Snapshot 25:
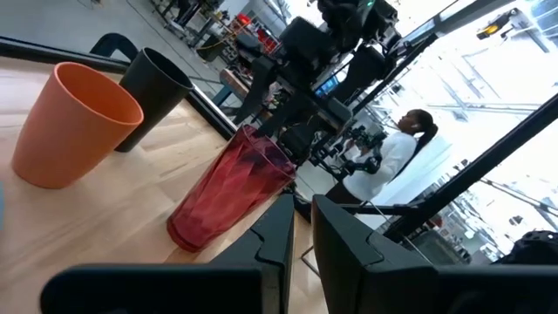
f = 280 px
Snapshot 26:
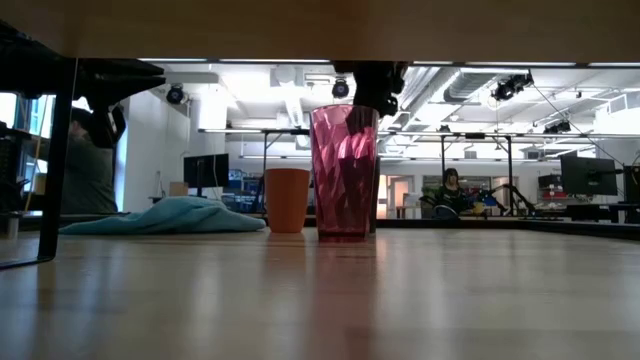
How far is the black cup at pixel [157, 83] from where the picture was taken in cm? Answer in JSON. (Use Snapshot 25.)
{"value_cm": 34}

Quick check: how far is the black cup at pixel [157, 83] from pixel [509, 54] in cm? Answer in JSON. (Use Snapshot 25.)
{"value_cm": 396}

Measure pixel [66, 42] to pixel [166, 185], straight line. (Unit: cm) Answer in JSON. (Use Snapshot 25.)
{"value_cm": 261}

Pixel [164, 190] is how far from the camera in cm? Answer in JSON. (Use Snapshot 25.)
{"value_cm": 40}

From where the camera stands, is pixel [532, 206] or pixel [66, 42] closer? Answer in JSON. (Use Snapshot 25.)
{"value": "pixel [66, 42]"}

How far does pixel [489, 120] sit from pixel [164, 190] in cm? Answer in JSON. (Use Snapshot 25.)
{"value_cm": 477}

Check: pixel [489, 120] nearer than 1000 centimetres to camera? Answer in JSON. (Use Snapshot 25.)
{"value": true}

